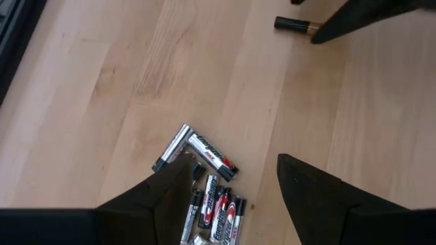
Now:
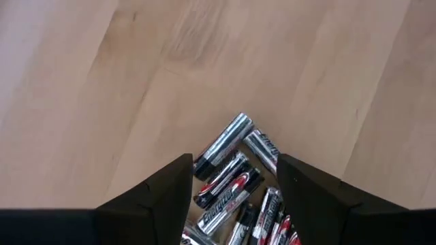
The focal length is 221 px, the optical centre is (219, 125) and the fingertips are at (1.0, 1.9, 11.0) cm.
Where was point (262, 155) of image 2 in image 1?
[200, 151]
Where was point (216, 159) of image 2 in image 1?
[170, 158]
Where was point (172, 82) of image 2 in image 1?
[141, 110]
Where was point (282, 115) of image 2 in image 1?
[216, 121]
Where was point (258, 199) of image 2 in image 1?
[203, 185]
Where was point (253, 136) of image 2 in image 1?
[193, 138]
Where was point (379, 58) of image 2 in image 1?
[279, 73]
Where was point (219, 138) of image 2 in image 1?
[171, 143]
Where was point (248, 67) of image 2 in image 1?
[191, 92]
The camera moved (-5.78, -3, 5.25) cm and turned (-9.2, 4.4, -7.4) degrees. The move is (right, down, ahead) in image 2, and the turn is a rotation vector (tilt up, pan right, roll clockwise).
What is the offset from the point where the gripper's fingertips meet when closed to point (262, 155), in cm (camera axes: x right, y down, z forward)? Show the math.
Match in image 1: (200, 151)
Lens distortion: small
Without the rotation = (200, 151) rotated by (9.2, -4.4, 7.4) degrees = (182, 112)
Shift in x = 182 - 262 = -80 px
Pixels from centre = 182 - 219 = -37 px
Depth = (focal length * move right - pixels from centre * move ahead) / shift = (221 * (-5.78) - (-37) * 5.25) / (-80) = (-1277.38 - (-194.25)) / (-80) = -1083.13 / (-80) = 13.5 cm
Right of the camera = (x - centre x) * depth / focal length = (262 - 219) * 13.5 / 221 = 2.6 cm
Down from the camera = (y - centre y) * depth / focal length = (155 - 125) * 13.5 / 221 = 1.8 cm
Offset = (right, down, depth) - fingertips = (2.6, 1.8, 13.5) - (1.0, 1.9, 11.0) = (1.6, -0.1, 2.5) cm
Between the fingers? no
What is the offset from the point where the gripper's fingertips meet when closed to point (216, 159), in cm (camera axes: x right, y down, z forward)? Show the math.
Match in image 1: (170, 158)
Lens distortion: small
Without the rotation = (170, 158) rotated by (9.2, -4.4, 7.4) degrees = (151, 115)
Shift in x = 151 - 216 = -65 px
Pixels from centre = 151 - 219 = -68 px
Depth = (focal length * move right - pixels from centre * move ahead) / shift = (221 * (-5.78) - (-68) * 5.25) / (-65) = (-1277.38 - (-357)) / (-65) = -920.38 / (-65) = 14.2 cm
Right of the camera = (x - centre x) * depth / focal length = (216 - 219) * 14.2 / 221 = -0.2 cm
Down from the camera = (y - centre y) * depth / focal length = (159 - 125) * 14.2 / 221 = 2.2 cm
Offset = (right, down, depth) - fingertips = (-0.2, 2.2, 14.2) - (1.0, 1.9, 11.0) = (-1.2, 0.3, 3.2) cm
Between the fingers? no
